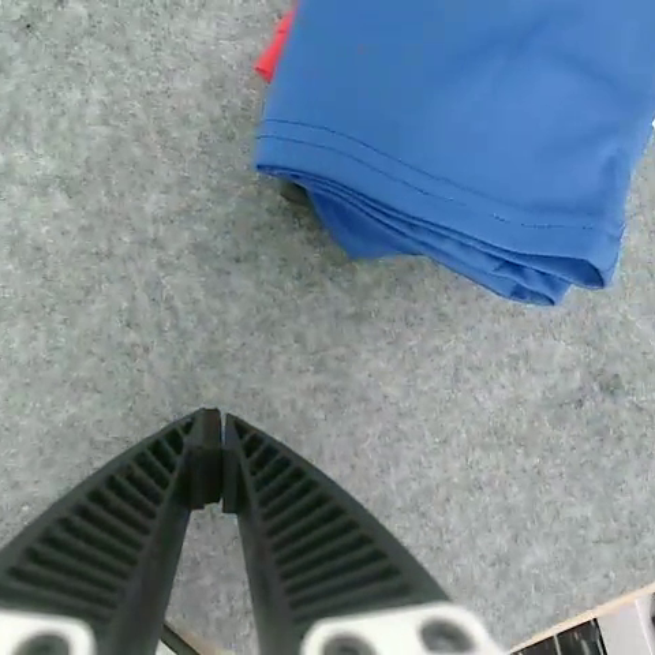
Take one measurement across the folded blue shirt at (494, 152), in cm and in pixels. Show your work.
True size ≈ 14.8 cm
Endpoints: (255, 152), (642, 152)
Size in the image = 642 - 255 = 387 px
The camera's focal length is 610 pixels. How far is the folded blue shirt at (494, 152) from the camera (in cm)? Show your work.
Depth = focal length * true size / size in the image = 610 * 14.8 / 387 = 23.3 cm
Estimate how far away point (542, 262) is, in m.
0.238
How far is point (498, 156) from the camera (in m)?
0.238
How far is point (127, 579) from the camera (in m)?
0.087
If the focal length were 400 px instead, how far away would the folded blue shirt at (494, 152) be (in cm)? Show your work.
Depth = focal length * true size / size in the image = 400 * 14.8 / 387 = 15.3 cm
